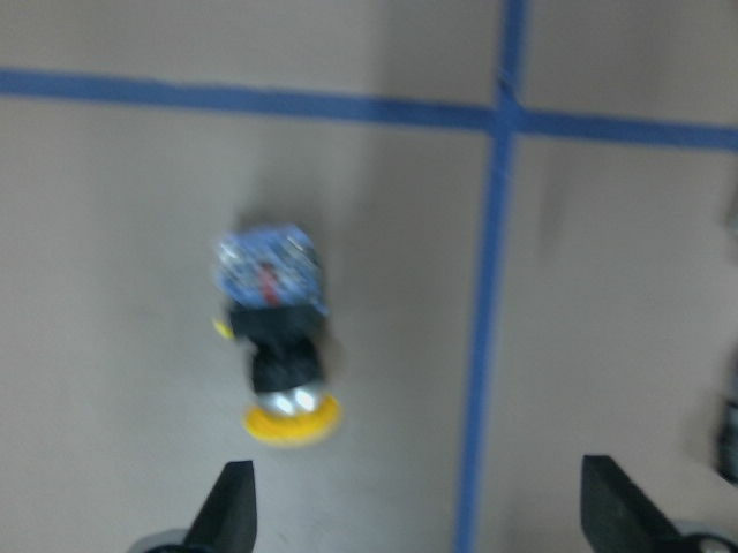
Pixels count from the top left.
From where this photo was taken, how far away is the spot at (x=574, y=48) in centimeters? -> 20.3 cm
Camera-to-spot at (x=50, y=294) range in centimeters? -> 22.6 cm
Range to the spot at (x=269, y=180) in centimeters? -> 21.1 cm
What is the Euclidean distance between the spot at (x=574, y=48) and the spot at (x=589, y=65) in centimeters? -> 0.9 cm
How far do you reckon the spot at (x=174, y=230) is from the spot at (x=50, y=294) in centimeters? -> 6.2 cm
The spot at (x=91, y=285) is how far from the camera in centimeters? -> 22.6 cm
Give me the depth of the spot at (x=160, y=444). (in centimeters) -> 24.6 cm
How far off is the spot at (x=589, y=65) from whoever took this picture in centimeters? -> 20.5 cm
